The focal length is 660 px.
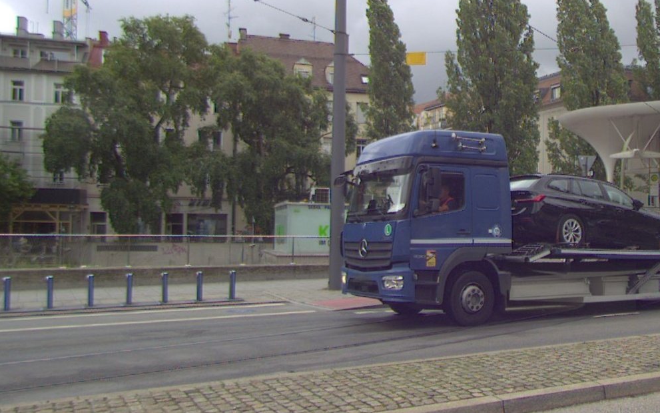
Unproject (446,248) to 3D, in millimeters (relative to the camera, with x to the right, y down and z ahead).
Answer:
(1826, 635, 10144)

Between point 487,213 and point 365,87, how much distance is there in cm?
4887

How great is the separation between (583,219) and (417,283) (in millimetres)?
3838

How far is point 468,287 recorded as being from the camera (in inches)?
404

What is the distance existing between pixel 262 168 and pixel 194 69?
9.04m

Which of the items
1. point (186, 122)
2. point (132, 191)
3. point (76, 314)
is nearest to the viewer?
point (76, 314)

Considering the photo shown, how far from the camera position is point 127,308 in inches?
509

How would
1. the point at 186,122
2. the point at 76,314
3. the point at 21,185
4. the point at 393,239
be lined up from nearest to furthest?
the point at 393,239 < the point at 76,314 < the point at 21,185 < the point at 186,122

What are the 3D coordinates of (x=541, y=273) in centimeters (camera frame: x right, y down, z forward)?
(371, 113, 1108)

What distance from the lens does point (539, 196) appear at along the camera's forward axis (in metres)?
11.9

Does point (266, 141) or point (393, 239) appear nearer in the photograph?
point (393, 239)

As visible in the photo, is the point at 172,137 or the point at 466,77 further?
the point at 466,77

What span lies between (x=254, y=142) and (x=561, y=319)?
4734 centimetres

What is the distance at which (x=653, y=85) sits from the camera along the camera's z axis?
63082 mm

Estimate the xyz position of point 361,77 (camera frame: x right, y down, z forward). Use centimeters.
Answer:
(333, -1261, 6730)

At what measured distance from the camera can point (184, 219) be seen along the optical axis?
64.0 metres

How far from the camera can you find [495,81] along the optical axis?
2453 inches

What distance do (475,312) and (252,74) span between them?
136 ft

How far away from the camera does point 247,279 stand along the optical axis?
1824 cm

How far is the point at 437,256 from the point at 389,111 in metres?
46.6

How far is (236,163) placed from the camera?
170ft

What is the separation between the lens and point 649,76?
207ft

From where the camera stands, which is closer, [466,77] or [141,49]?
[141,49]
